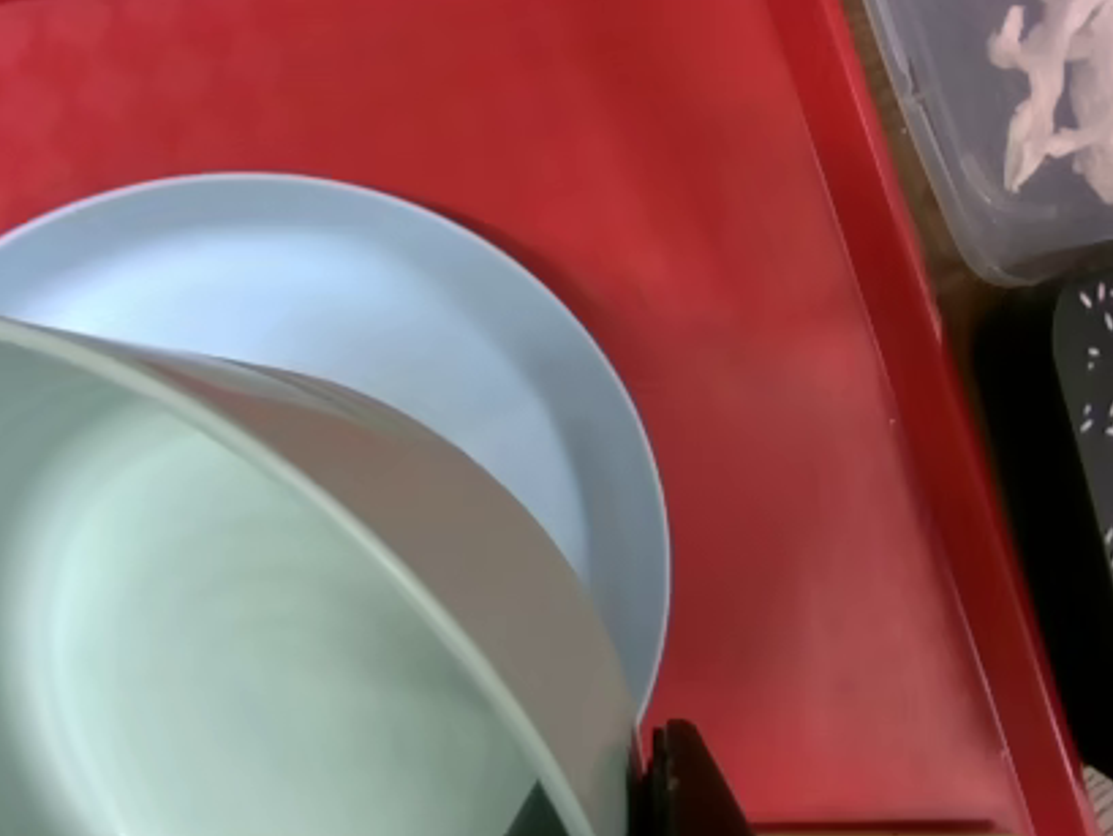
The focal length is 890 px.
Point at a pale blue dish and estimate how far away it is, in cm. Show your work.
Pixel: (447, 347)
Endpoints: (82, 202), (668, 536)
Size in pixels = sqrt((668 - 82)**2 + (536 - 202)**2) = 675 px
Physical size ~ 16.0 cm
Distance = focal length * physical size / size in pixels = 890 * 16.0 / 675 = 21.1 cm
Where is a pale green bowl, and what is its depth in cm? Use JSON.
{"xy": [178, 644], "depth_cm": 13.1}
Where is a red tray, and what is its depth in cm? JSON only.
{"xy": [583, 123], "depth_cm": 24.6}
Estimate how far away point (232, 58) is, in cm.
21.8
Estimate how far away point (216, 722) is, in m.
0.132
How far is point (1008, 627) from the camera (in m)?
0.280
